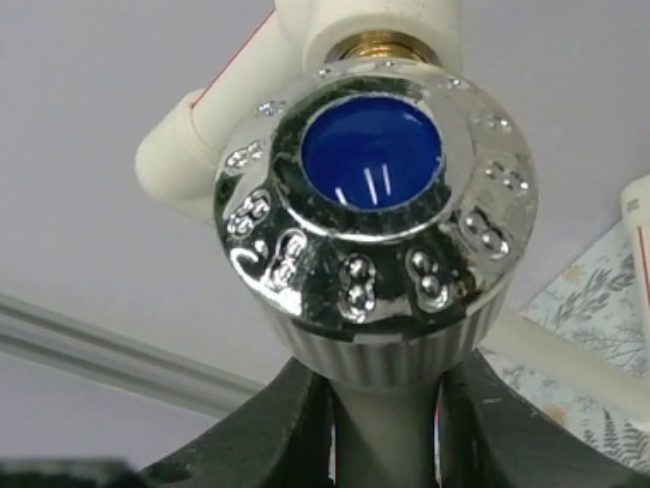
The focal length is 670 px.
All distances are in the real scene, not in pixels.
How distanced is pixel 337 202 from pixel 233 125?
0.14 meters

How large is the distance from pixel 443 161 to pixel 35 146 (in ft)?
1.45

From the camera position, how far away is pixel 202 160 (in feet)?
0.77

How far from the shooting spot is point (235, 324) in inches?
23.27

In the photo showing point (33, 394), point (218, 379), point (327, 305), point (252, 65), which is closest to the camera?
point (327, 305)

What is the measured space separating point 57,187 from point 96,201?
0.03 m

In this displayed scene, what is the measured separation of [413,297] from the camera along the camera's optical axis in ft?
0.27

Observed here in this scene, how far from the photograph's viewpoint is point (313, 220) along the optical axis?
0.09 meters

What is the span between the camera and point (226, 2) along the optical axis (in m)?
0.43

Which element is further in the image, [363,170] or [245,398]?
[245,398]

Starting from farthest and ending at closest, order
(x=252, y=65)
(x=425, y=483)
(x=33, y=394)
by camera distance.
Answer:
(x=33, y=394), (x=252, y=65), (x=425, y=483)

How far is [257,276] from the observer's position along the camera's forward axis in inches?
3.43

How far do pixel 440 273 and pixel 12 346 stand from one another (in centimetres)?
52.6

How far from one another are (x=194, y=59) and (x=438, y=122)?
0.39 meters

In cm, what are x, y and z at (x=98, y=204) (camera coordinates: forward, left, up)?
(50.7, 16.3, 2.8)

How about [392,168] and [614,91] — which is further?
[614,91]

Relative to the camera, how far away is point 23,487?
0.04 m

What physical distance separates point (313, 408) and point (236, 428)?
0.01 m

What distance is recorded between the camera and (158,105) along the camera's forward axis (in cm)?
46.6

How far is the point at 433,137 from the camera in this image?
9.0 cm

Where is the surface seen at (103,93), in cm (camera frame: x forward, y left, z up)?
(45.8, 14.4, 9.8)

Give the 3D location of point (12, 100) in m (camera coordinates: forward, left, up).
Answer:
(0.453, 0.199, 0.092)
